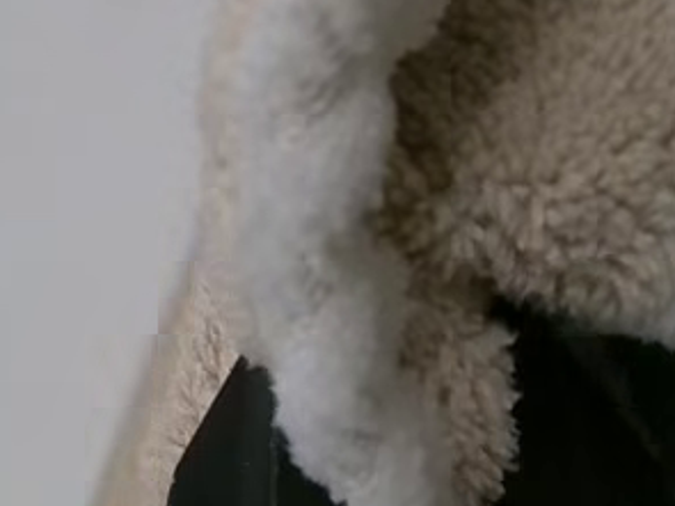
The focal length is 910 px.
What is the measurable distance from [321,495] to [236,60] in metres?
0.029

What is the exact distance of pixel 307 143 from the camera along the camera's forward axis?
0.058 meters

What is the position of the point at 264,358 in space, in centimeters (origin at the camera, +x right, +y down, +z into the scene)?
(-0.5, 0.7, 6.0)

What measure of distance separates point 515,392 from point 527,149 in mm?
17

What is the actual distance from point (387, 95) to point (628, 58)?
1.7 cm

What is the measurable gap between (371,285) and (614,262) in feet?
0.059

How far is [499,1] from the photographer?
0.064m

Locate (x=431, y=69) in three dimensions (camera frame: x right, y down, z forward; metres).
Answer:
(0.007, -0.013, 0.064)

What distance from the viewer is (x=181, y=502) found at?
0.220 feet

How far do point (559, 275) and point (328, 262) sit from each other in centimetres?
1.7

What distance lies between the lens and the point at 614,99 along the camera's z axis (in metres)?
0.062

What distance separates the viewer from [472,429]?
62mm

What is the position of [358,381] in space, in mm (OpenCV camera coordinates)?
(1, 8, 57)

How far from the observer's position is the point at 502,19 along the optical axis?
6.4 centimetres

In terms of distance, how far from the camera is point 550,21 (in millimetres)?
63

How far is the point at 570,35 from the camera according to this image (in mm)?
63

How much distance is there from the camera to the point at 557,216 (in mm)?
62
